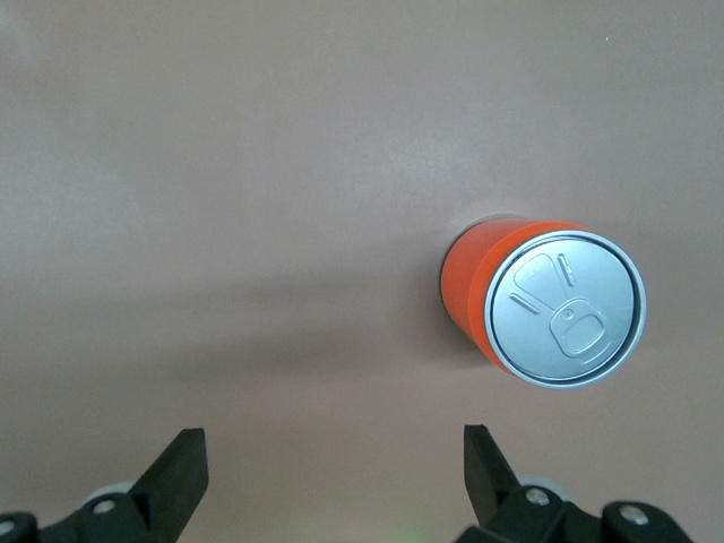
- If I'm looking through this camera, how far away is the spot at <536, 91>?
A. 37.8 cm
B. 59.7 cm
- B.
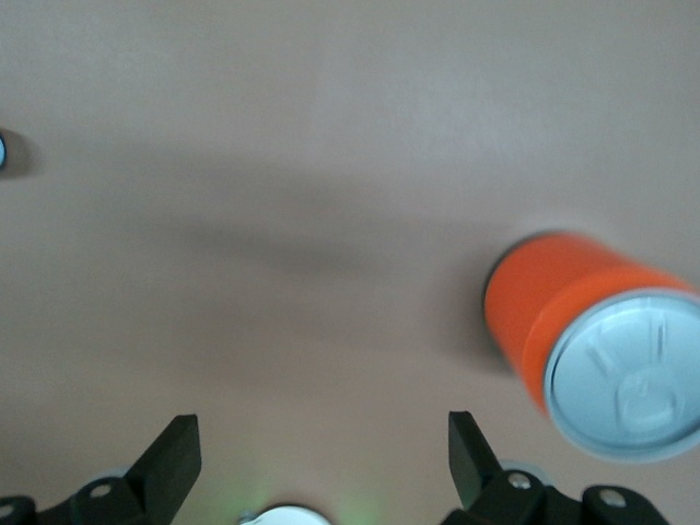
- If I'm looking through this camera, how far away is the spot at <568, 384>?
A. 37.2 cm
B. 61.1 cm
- A.
